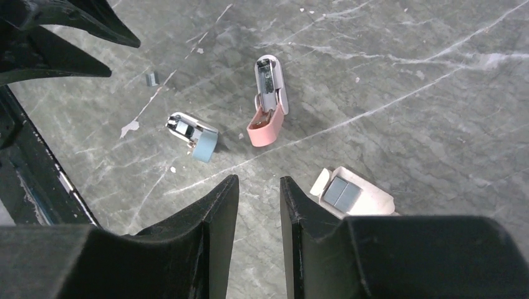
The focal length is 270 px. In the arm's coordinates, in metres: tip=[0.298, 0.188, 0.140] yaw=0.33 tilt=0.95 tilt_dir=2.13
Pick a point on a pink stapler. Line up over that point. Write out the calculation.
Pink stapler: pixel (265, 126)
Where the gripper would land: (304, 172)
Offset right in the picture ≈ -0.017 m
Offset up in the picture ≈ 0.039 m
Picture right, in the arm's axes = (cos(yaw), sin(yaw)) = (cos(0.33), sin(0.33)) = (0.946, 0.324)
Picture up, in the arm's axes = (-sin(yaw), cos(yaw)) = (-0.324, 0.946)
Move = offset right × picture right + offset up × picture up = -0.017 × (0.946, 0.324) + 0.039 × (-0.324, 0.946) = (-0.029, 0.031) m
Goal = tip + move = (0.298, 0.188) + (-0.029, 0.031) = (0.269, 0.219) m
Length of the move = √((-0.029)² + 0.031²) = 0.042 m
Lined up before the move (within 0.02 m)? 0.042 ≥ 0.02, so no
